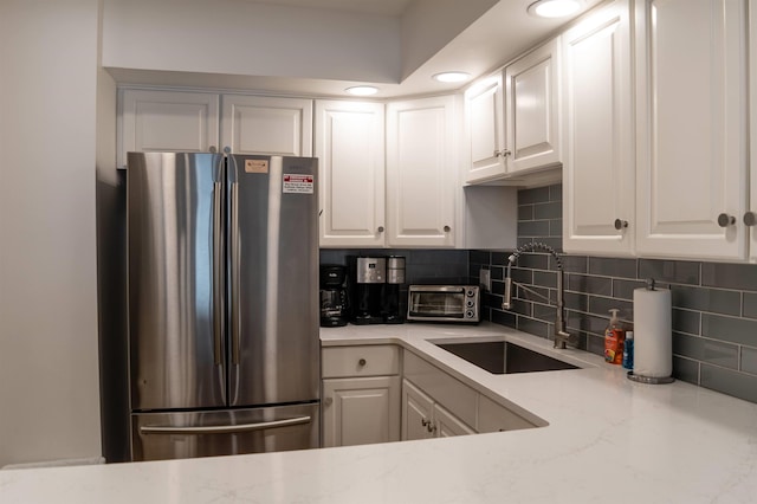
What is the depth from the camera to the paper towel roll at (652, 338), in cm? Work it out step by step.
Edges: (653, 287), (653, 379)
Real size across the line of sight ~ 28.6 cm
Size in the image = 379 - 287 = 92 px
Focal length ~ 550 px
Distance = focal length * real size / size in the image = 550 * 28.6 / 92 = 171.0 cm
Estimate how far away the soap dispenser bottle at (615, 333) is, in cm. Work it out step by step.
Edges: (615, 308), (614, 364)
Real size across the line of sight ~ 20.4 cm
Size in the image = sqrt((615 - 614)**2 + (364 - 308)**2) = 56 px
Distance = focal length * real size / size in the image = 550 * 20.4 / 56 = 200.4 cm
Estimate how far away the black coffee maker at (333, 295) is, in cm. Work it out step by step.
Edges: (333, 264), (333, 327)
Real size across the line of sight ~ 33.8 cm
Size in the image = 327 - 264 = 63 px
Distance = focal length * real size / size in the image = 550 * 33.8 / 63 = 295.1 cm
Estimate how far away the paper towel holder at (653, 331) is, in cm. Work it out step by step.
Edges: (651, 278), (651, 384)
Real size across the line of sight ~ 33.5 cm
Size in the image = 384 - 278 = 106 px
Distance = focal length * real size / size in the image = 550 * 33.5 / 106 = 173.8 cm
